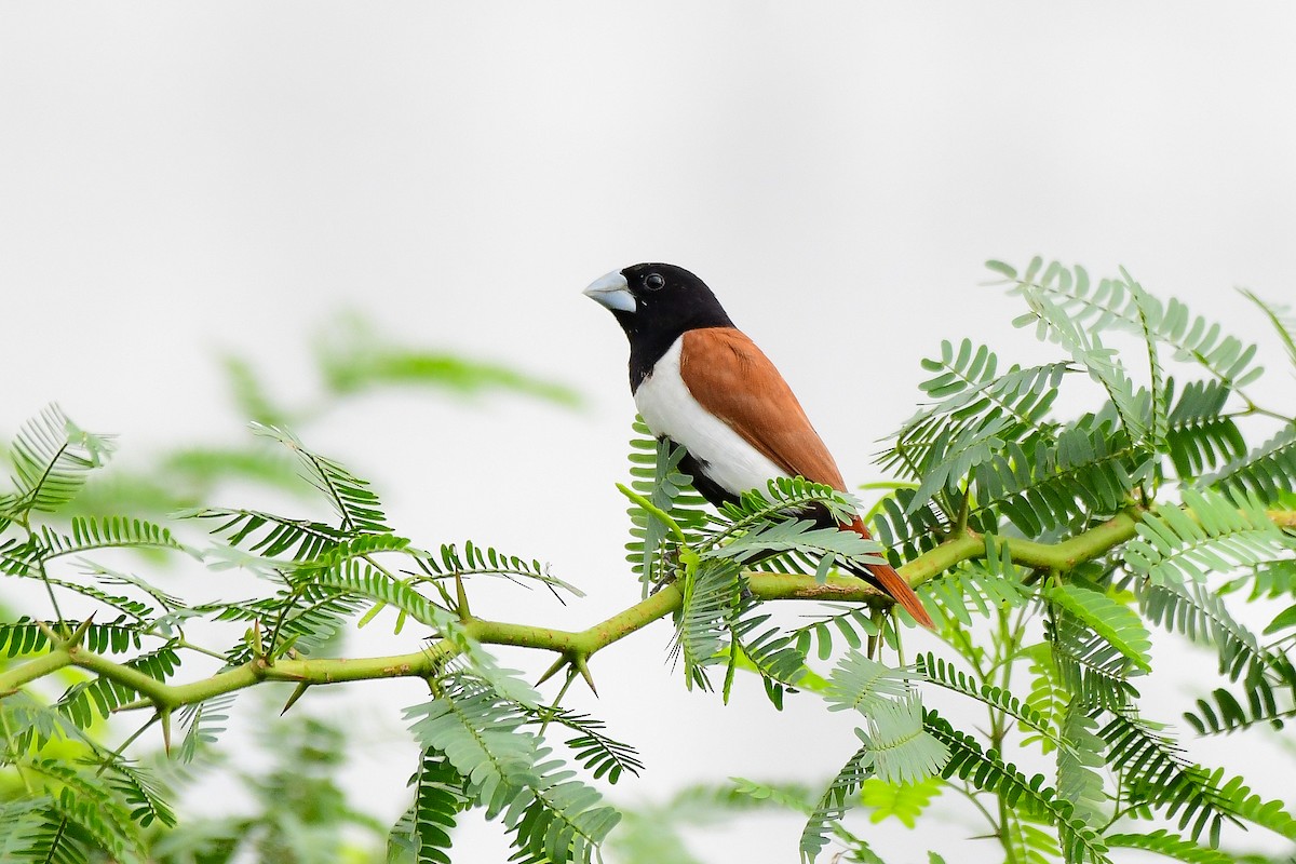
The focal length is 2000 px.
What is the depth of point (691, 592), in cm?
38.0
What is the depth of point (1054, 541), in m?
0.43
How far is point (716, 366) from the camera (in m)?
0.52
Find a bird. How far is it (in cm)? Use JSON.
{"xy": [721, 401], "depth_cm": 51.6}
